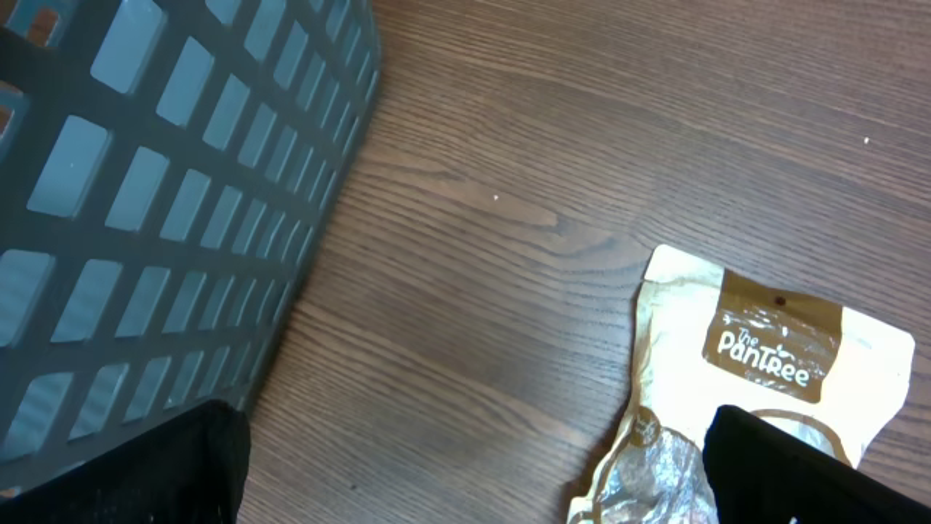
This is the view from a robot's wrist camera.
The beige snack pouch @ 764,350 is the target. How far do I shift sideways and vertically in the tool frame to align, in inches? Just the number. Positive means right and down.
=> 6.8, 3.7
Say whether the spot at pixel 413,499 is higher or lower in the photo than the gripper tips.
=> lower
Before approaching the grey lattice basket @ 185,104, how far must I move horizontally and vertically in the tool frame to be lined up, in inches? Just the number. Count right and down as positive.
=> -3.5, -2.0
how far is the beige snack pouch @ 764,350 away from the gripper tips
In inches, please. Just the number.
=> 9.8
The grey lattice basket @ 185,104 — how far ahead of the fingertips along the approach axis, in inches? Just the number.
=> 3.4
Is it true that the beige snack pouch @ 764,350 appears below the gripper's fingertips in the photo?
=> no
